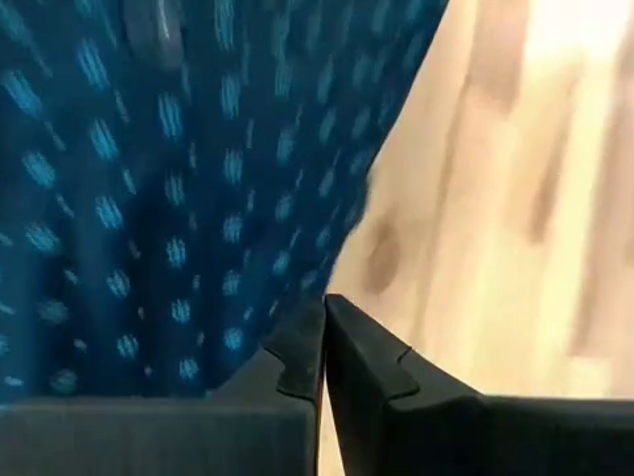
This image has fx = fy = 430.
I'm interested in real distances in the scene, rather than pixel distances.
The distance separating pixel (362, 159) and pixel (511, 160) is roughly 4.1 in.
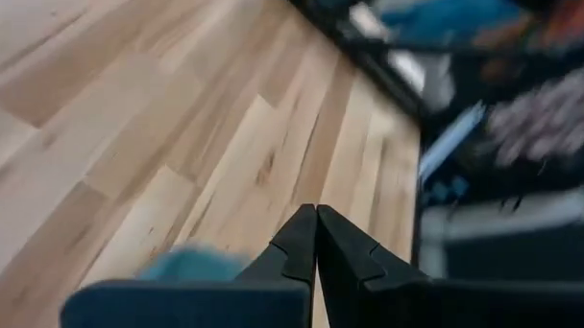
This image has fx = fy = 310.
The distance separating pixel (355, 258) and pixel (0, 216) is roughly 9.4 in.
